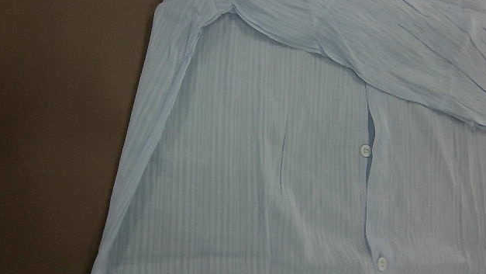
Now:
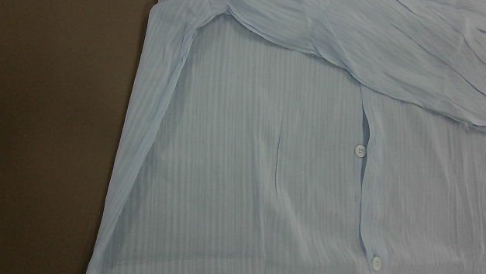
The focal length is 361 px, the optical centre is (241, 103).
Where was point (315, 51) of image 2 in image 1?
[321, 50]
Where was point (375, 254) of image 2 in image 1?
[380, 255]
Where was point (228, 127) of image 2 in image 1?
[233, 126]
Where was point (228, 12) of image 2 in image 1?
[233, 11]
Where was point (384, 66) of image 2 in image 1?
[390, 65]
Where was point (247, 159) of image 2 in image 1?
[252, 158]
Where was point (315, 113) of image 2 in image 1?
[321, 113]
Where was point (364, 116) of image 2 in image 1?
[370, 116]
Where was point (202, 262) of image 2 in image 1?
[207, 262]
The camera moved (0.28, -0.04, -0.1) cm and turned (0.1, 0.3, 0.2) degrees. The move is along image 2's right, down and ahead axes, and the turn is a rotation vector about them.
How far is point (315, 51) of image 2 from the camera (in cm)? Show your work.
Same point in image 1: (321, 50)
Lens distortion: small
Without the rotation = (321, 50) rotated by (-0.1, -0.3, -0.2) degrees = (319, 50)
Shift in x = 319 − 315 = 4 px, too small to triangulate
Depth ≈ 37.3 cm
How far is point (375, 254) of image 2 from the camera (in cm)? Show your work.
Same point in image 1: (380, 255)
Lens distortion: small
Without the rotation = (380, 255) rotated by (-0.1, -0.3, -0.2) degrees = (378, 255)
Shift in x = 378 − 375 = 3 px, too small to triangulate
Depth ≈ 35.8 cm
